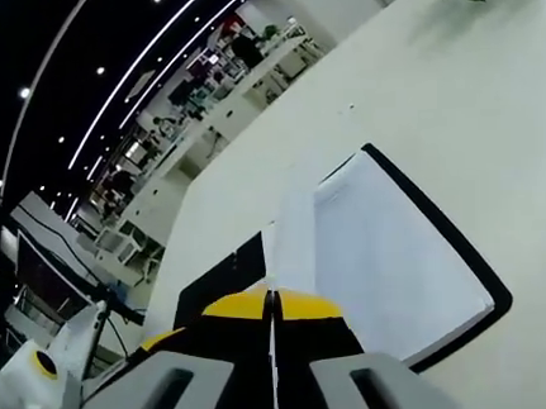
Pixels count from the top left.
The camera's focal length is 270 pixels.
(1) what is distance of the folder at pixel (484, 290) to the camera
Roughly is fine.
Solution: 15 cm
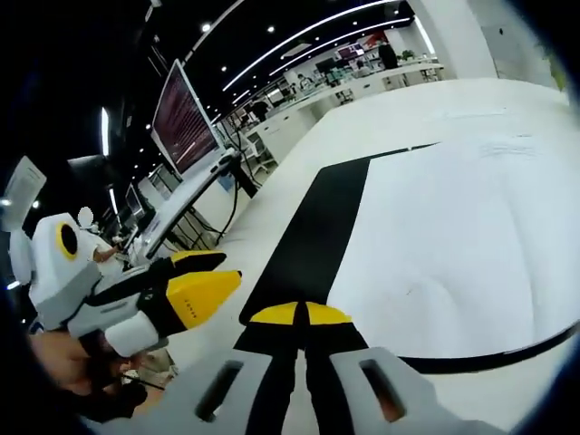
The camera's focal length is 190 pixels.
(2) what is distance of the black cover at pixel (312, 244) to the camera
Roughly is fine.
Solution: 24 cm
